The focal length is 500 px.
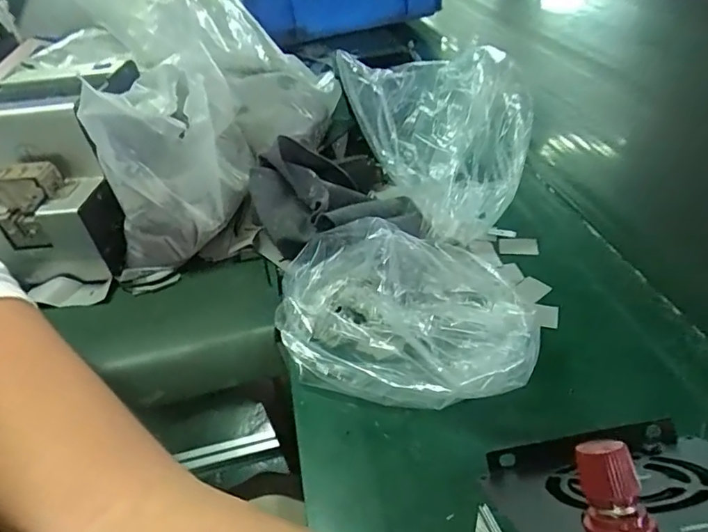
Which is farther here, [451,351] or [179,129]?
[179,129]

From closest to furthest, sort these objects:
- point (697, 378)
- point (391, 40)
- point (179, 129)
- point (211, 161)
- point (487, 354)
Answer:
point (487, 354) < point (697, 378) < point (179, 129) < point (211, 161) < point (391, 40)

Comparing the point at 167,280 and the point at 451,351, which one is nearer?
the point at 451,351

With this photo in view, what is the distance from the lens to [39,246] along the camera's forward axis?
1.433ft

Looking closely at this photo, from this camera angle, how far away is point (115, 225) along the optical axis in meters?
0.46

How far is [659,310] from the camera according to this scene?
1.185 feet

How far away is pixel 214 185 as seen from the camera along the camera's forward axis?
464mm

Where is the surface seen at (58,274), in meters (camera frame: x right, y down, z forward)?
(-0.267, 0.007, 0.449)

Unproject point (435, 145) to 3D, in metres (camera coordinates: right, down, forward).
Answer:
(0.072, -0.107, 0.443)

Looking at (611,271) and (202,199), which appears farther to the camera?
(202,199)

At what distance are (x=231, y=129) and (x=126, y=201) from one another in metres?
0.16

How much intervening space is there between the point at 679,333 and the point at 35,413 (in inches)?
15.48

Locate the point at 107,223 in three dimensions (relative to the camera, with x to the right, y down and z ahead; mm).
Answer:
(-226, -39, 454)

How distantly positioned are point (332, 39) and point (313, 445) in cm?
94.7

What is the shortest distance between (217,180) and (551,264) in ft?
1.01

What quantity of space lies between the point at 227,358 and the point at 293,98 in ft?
1.10

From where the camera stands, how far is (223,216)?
466 mm

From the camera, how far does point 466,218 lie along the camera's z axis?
0.44 meters

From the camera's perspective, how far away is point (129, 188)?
0.42 m

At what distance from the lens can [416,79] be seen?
1.548 ft

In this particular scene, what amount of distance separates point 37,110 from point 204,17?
226mm

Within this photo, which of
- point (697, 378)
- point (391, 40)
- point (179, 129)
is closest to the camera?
point (697, 378)

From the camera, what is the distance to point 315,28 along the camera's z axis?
106.5cm
